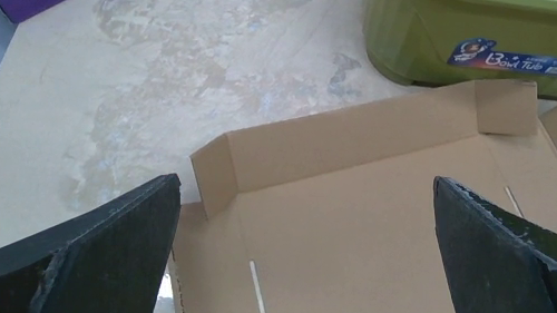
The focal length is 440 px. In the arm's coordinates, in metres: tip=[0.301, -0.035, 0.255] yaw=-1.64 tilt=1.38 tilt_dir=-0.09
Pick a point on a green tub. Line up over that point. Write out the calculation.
Green tub: pixel (437, 30)
Spot straight below the gripper: (287, 296)
Offset right in the image ≈ 0.117 m
Offset up in the image ≈ 0.200 m
Image right, in the arm's axes = (cos(yaw), sin(yaw)) = (cos(-1.64), sin(-1.64)) = (-0.069, -0.998)
Image up, in the arm's axes = (-sin(yaw), cos(yaw)) = (0.998, -0.069)
Move = offset right · image right + offset up · image up = 0.117 · (-0.069, -0.998) + 0.200 · (0.998, -0.069) = (0.192, -0.131) m
New position = tip + move = (0.301, -0.035) + (0.192, -0.131) = (0.493, -0.166) m
Length of the move = √(0.192² + (-0.131)²) = 0.232 m
Lined up before the move (within 0.02 m)? 0.232 ≥ 0.02, so no
